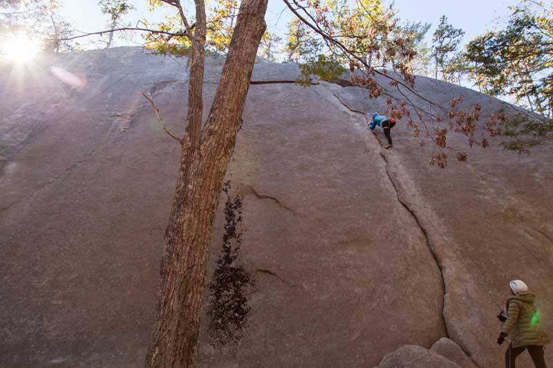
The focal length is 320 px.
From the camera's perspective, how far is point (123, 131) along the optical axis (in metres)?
7.69

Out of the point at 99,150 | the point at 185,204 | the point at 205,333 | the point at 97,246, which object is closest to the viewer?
the point at 185,204

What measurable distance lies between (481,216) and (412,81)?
335cm

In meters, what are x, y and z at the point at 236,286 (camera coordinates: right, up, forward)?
(-0.63, -1.61, 5.03)

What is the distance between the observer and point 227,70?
3396mm

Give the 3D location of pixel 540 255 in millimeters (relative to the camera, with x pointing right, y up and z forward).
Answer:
(4534, -1224, 5531)

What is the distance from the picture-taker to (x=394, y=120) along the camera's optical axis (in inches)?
312

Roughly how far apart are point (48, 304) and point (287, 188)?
4.32 m

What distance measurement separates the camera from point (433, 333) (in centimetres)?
460

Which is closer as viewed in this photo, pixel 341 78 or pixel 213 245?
pixel 213 245

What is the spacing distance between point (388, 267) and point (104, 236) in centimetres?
483

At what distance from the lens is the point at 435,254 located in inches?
218

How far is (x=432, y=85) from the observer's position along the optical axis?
34.0 feet

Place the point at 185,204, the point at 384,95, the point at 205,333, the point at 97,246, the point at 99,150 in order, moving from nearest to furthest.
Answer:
the point at 185,204 → the point at 205,333 → the point at 97,246 → the point at 99,150 → the point at 384,95

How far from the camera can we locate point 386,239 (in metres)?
5.67

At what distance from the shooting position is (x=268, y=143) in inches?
301

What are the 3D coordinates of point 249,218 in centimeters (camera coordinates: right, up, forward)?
(-49, -64, 593)

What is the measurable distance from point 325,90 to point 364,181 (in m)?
4.16

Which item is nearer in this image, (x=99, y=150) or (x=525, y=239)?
(x=525, y=239)

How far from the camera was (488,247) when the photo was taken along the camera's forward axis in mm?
5609

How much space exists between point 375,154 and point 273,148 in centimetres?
236

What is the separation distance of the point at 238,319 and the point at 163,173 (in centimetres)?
340

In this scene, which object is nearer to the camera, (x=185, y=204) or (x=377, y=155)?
(x=185, y=204)
